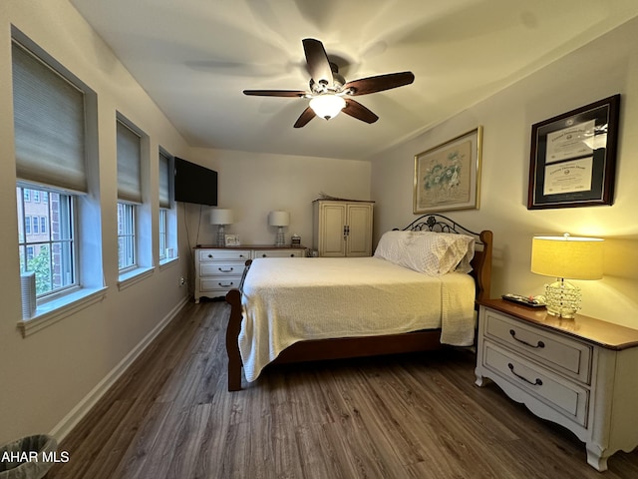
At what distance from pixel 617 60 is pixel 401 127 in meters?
1.89

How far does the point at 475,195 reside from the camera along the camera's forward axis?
8.78ft

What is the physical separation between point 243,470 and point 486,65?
10.1 feet

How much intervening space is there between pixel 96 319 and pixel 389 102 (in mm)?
3061

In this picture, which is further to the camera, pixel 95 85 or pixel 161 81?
pixel 161 81

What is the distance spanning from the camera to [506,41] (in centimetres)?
178

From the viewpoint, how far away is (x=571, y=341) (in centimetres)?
145

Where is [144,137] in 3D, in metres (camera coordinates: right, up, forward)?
(-1.75, 1.02, 2.63)

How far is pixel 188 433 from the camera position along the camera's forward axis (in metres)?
1.51

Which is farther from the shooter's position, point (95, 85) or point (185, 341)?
point (185, 341)

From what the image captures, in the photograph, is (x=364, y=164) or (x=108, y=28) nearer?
(x=108, y=28)

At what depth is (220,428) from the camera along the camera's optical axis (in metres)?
1.56

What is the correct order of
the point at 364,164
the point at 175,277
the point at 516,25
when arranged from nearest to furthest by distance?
the point at 516,25 → the point at 175,277 → the point at 364,164

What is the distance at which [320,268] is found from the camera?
2.69m

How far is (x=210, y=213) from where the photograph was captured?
4.33m

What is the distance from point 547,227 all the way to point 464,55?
4.72 feet

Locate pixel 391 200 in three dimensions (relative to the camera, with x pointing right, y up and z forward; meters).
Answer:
(1.18, 0.65, 4.31)

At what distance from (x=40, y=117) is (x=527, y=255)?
3.41 meters

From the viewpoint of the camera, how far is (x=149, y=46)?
187 cm

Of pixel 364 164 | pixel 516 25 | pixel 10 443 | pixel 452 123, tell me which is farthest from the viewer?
pixel 364 164

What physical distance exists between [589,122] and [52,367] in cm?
356

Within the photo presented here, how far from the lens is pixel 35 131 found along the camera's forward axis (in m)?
1.38

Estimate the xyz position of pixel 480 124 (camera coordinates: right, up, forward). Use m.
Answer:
(1.62, 1.15, 2.62)
